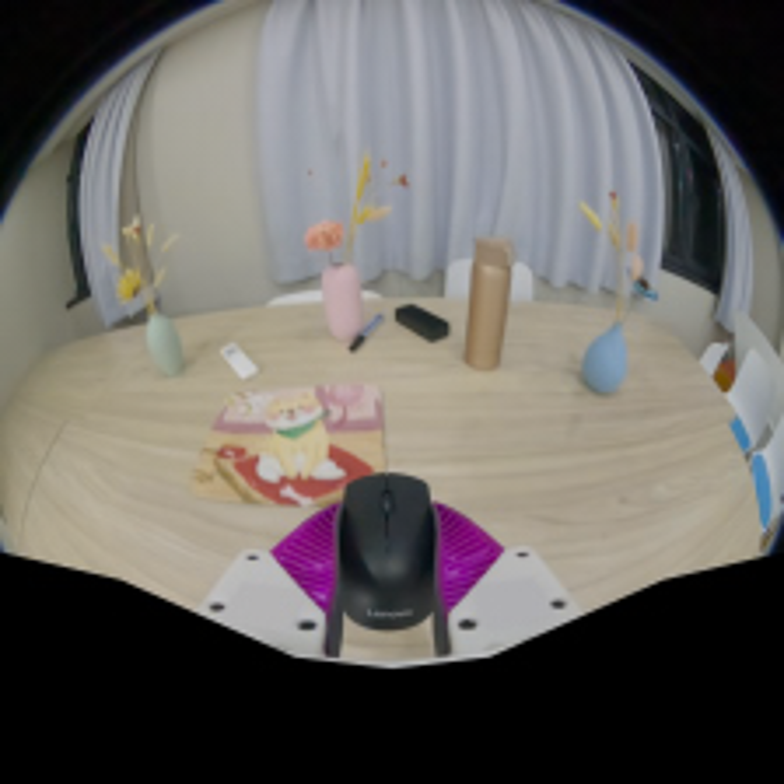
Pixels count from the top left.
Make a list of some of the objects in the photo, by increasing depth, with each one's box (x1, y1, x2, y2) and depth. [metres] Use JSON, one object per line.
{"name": "cartoon dog mouse pad", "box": [192, 385, 385, 508], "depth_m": 0.379}
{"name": "brown tumbler bottle", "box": [466, 238, 514, 371], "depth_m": 0.398}
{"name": "blue vase", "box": [581, 322, 626, 396], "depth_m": 0.405}
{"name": "light green vase", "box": [147, 312, 186, 374], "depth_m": 0.468}
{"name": "pink vase", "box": [322, 262, 364, 343], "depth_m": 0.504}
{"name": "white remote control", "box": [220, 343, 259, 378], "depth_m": 0.538}
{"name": "black rectangular case", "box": [396, 304, 448, 343], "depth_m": 0.579}
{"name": "white chair", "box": [444, 259, 532, 301], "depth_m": 1.028}

